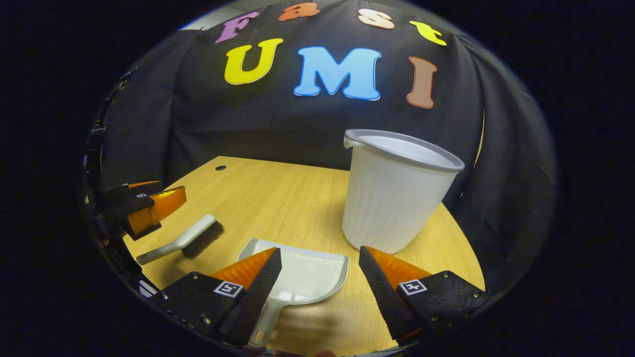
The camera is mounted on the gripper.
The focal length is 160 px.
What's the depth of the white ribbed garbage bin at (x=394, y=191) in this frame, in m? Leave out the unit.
0.203
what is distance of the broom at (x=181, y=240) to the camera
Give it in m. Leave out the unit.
0.233
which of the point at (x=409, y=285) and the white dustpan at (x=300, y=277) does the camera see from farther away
white dustpan at (x=300, y=277)
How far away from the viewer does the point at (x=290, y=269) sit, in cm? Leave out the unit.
25.6
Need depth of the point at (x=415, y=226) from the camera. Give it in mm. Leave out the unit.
232
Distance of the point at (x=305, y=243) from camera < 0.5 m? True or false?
true
